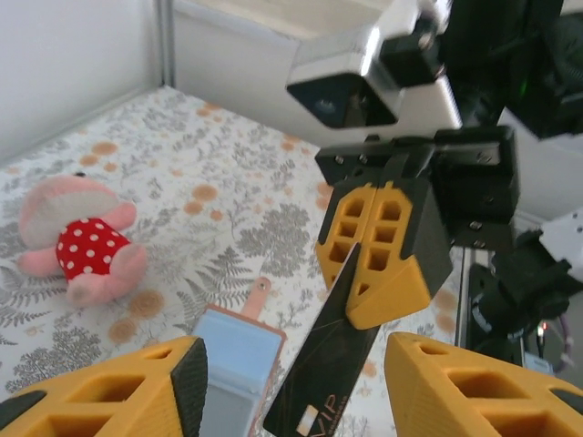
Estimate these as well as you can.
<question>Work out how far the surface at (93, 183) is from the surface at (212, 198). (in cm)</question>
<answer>18.2 cm</answer>
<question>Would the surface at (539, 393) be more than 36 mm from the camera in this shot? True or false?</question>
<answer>true</answer>
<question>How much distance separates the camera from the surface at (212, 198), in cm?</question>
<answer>58.2 cm</answer>
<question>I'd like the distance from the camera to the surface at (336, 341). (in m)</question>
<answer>0.154 m</answer>
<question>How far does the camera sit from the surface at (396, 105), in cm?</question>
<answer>16.0 cm</answer>
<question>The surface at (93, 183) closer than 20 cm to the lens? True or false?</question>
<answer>false</answer>
